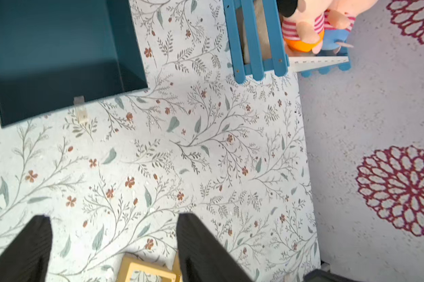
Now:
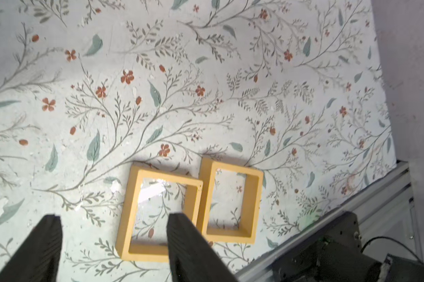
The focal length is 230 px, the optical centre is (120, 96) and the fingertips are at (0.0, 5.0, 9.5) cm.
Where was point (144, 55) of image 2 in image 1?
[143, 166]
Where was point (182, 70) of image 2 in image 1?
[169, 179]
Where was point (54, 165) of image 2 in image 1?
[66, 253]
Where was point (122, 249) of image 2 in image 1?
out of view
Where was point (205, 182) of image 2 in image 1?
[177, 275]
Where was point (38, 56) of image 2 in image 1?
[69, 162]
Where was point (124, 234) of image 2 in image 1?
out of view
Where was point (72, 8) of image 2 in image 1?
[99, 127]
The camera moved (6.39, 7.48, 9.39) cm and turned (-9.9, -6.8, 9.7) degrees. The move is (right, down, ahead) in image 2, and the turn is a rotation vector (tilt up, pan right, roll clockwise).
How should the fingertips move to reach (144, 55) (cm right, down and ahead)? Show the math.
In image 1: (143, 166)
Lens distortion: small, but non-square pixels can throw off triangulation
Depth by eye ≈ 27.2 cm
Right of the camera ≈ 2.8 cm
Down from the camera ≈ -4.6 cm
Offset = (right, down, depth) - fingertips = (2.8, -4.6, 27.2) - (0.0, 5.0, 9.5) = (2.8, -9.6, 17.7) cm
If I closed now, would that point be between the fingertips? no
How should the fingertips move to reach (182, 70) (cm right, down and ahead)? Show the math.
In image 1: (169, 179)
Lens distortion: small, but non-square pixels can throw off triangulation
Depth by eye ≈ 28.9 cm
Right of the camera ≈ 7.8 cm
Down from the camera ≈ -3.1 cm
Offset = (right, down, depth) - fingertips = (7.8, -3.1, 28.9) - (0.0, 5.0, 9.5) = (7.8, -8.1, 19.4) cm
If I closed now, would that point be between the fingertips? no
